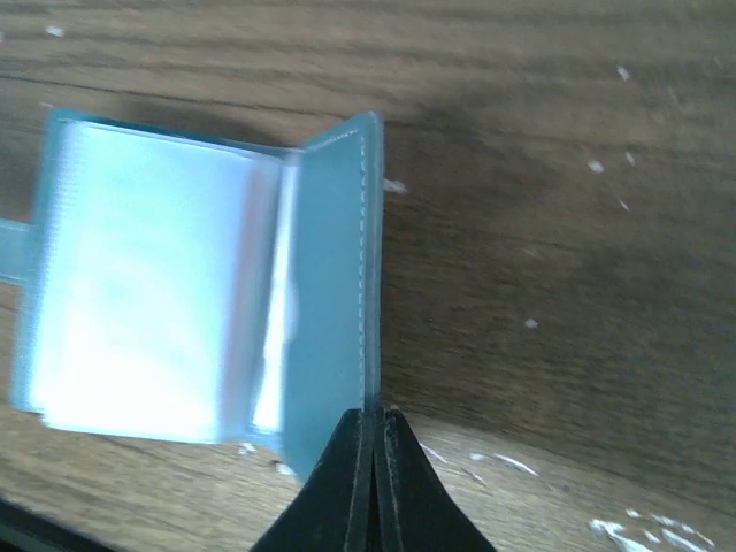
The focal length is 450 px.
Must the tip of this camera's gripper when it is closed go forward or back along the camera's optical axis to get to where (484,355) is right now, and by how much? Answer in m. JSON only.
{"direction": "forward", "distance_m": 0.044}

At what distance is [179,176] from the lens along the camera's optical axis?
5.45 inches

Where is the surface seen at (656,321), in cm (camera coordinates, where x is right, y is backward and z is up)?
(8.2, -12.6, -1.3)

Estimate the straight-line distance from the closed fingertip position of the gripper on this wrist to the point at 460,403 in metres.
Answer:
0.054

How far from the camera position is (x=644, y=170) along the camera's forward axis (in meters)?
0.126

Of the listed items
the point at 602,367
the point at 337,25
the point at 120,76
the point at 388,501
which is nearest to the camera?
the point at 388,501

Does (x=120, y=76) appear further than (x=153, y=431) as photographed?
Yes

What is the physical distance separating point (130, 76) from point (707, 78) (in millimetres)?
195

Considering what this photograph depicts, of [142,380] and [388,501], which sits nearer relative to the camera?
[388,501]

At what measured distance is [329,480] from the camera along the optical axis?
64 mm

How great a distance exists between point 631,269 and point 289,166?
0.366ft

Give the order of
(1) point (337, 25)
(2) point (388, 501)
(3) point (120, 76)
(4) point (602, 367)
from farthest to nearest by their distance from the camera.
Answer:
(3) point (120, 76) > (1) point (337, 25) > (4) point (602, 367) > (2) point (388, 501)

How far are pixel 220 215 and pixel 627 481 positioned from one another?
145 millimetres

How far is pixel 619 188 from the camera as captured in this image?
128 millimetres

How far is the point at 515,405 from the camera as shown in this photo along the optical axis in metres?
0.136

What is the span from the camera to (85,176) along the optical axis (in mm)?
136

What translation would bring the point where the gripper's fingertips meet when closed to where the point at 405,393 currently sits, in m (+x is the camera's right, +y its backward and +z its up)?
(0.011, -0.050, -0.004)

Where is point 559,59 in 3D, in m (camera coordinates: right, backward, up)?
(0.058, -0.132, 0.065)

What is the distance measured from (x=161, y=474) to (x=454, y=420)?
11.5 centimetres

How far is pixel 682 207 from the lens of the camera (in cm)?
12.4

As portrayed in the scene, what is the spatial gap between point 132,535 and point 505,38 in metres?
0.225

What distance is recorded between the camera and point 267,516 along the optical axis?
0.523 feet

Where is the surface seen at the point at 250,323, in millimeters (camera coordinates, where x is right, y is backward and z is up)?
(-38, -149, -16)

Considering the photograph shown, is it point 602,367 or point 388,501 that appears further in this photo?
point 602,367

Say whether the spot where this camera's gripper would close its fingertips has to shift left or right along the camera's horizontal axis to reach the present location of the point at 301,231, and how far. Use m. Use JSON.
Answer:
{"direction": "left", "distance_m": 0.023}

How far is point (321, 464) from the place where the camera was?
0.225 feet

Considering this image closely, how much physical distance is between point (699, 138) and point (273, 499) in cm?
17.6
